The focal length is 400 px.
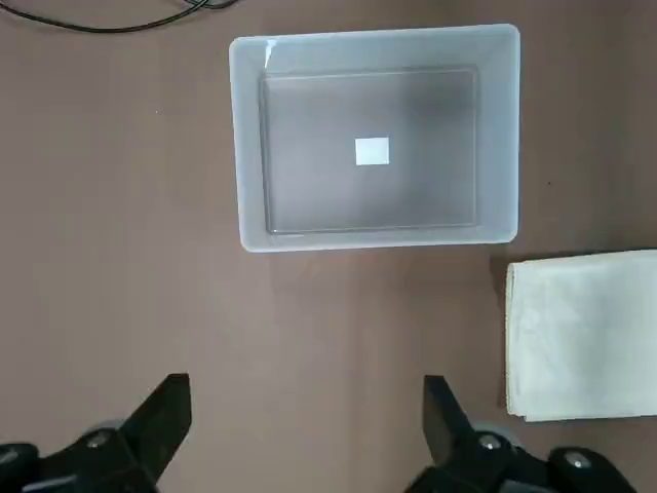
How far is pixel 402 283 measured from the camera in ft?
1.88

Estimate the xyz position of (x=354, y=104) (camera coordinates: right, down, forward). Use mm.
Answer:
(34, -204, 547)

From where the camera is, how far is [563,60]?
535mm

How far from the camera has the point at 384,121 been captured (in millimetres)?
549

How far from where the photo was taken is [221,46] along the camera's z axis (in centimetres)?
54.5

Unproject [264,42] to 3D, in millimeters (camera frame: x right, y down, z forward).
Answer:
(-75, -238, 449)

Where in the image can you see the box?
(375,235)

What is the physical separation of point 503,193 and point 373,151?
0.594 feet

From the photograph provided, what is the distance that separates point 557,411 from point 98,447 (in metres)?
0.65

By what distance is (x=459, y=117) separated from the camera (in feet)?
1.79

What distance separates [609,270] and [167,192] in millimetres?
635

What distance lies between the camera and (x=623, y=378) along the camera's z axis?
0.57 meters

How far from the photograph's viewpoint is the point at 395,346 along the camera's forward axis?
58.4 centimetres

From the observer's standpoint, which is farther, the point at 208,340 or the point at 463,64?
the point at 208,340

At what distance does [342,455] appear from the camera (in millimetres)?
605

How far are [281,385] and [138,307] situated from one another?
243 mm

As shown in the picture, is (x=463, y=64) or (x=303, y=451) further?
(x=303, y=451)
